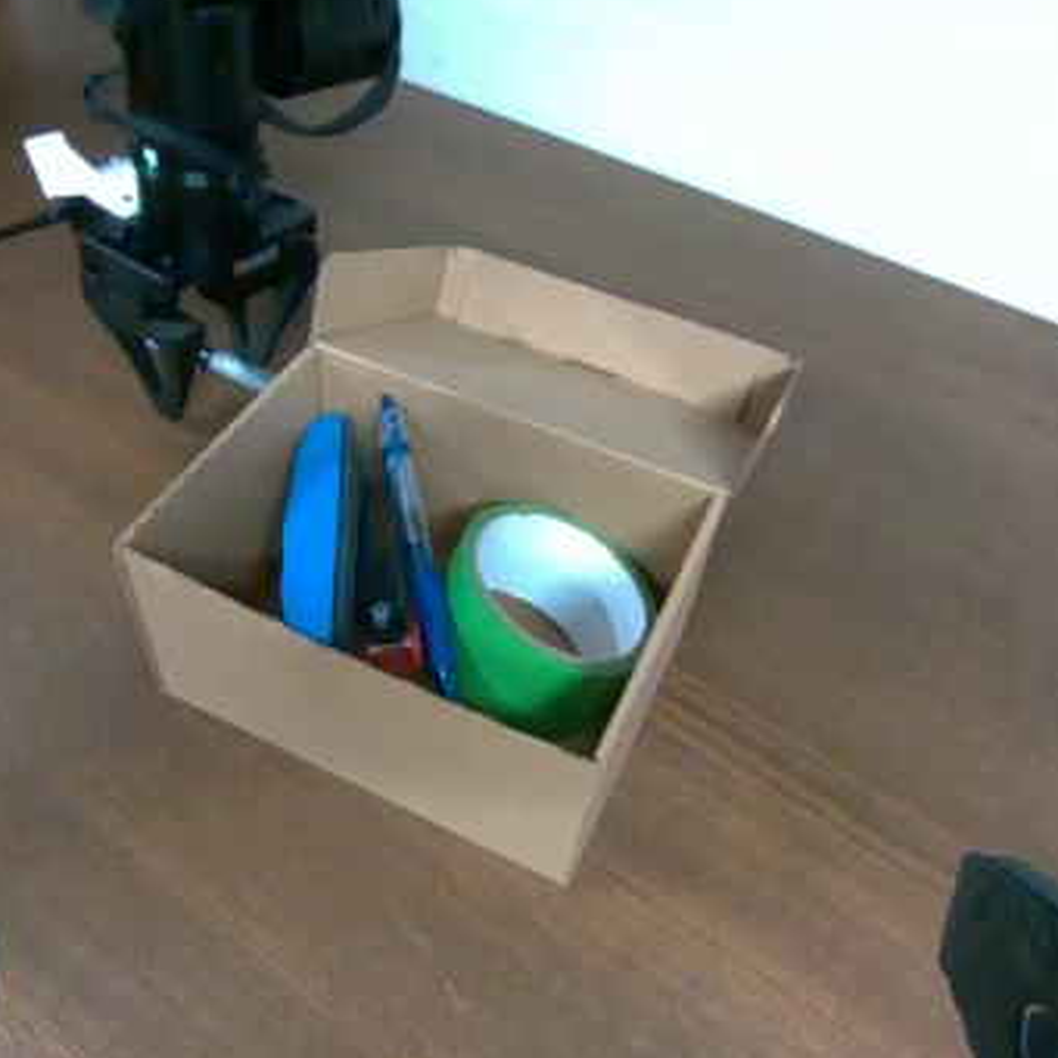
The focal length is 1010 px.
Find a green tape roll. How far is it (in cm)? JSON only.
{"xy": [533, 555], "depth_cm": 44.0}
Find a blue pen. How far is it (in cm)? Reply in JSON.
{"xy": [430, 595], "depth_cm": 39.6}
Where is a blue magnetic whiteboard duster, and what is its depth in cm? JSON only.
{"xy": [328, 483], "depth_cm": 42.4}
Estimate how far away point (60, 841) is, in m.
0.395
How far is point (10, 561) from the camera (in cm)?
48.5
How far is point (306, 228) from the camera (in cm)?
51.1
